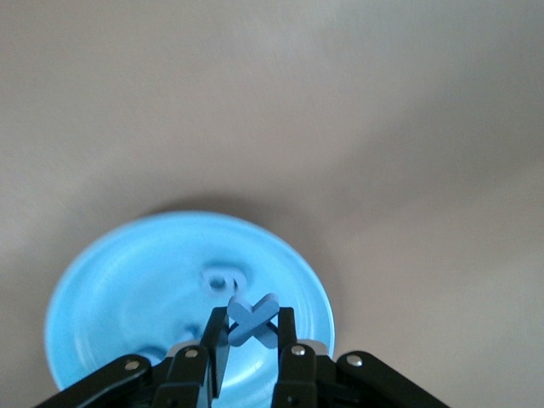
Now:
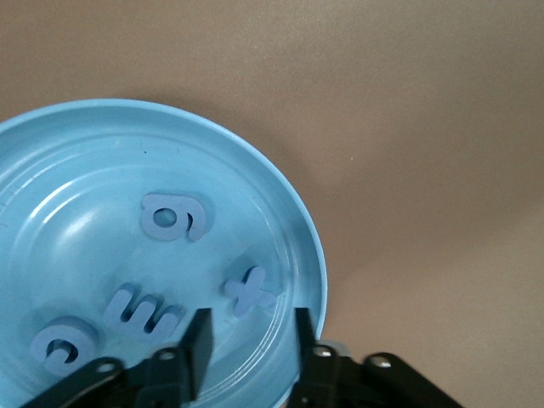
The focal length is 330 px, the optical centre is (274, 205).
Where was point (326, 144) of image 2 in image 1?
[338, 226]
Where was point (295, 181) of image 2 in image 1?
[313, 253]
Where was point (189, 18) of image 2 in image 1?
[235, 141]
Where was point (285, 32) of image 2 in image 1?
[307, 147]
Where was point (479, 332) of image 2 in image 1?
[460, 363]
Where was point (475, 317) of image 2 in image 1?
[457, 351]
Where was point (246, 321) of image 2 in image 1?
[274, 354]
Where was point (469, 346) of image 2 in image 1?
[451, 373]
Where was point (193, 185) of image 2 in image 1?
[238, 261]
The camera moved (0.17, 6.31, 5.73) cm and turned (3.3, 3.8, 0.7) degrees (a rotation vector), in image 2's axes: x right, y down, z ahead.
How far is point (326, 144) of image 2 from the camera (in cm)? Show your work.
In image 1: (338, 226)
Lens distortion: small
With the camera's turn undone = (338, 226) rotated by (-3.3, -3.8, -0.7) degrees = (316, 244)
Parallax in y = 244 − 144 = 100 px
Pixels from centre = 244 − 205 = 39 px
Depth = (focal length × move down − pixels from centre × move ahead) / parallax = (330 × 6.31 − 39 × 5.73) / 100 = (2082.3 − 223.47) / 100 = 1858.83 / 100 = 18.6 cm
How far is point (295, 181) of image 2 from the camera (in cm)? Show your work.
In image 1: (313, 253)
Lens distortion: small
With the camera's turn undone = (313, 253) rotated by (-3.3, -3.8, -0.7) degrees = (292, 272)
Parallax in y = 272 − 181 = 91 px
Pixels from centre = 272 − 205 = 67 px
Depth = (focal length × move down − pixels from centre × move ahead) / parallax = (330 × 6.31 − 67 × 5.73) / 91 = (2082.3 − 383.91) / 91 = 1698.39 / 91 = 18.7 cm
